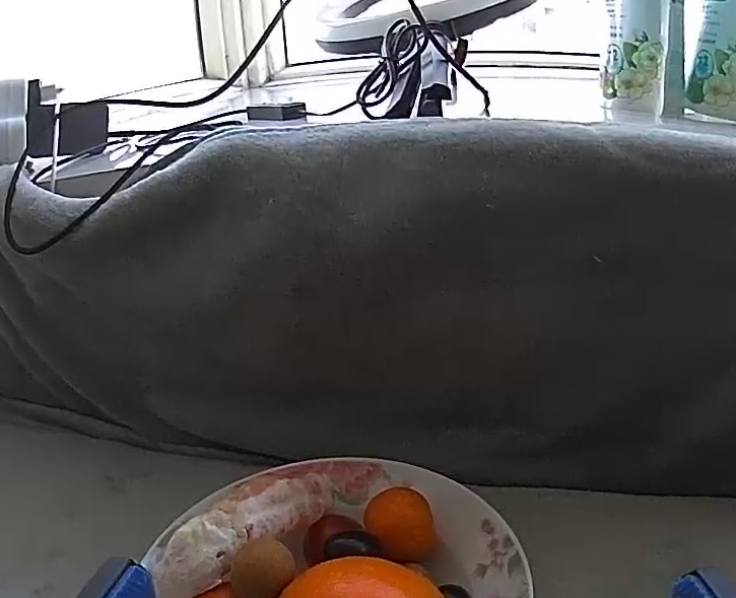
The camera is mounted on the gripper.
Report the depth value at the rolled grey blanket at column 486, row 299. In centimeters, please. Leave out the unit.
29.9
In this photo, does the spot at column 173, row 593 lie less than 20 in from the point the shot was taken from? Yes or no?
Yes.
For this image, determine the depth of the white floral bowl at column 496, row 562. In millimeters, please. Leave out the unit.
255
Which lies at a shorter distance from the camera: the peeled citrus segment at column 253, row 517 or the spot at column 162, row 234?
peeled citrus segment at column 253, row 517
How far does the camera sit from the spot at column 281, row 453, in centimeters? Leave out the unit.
37.4
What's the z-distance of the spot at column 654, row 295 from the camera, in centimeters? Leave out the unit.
27.2
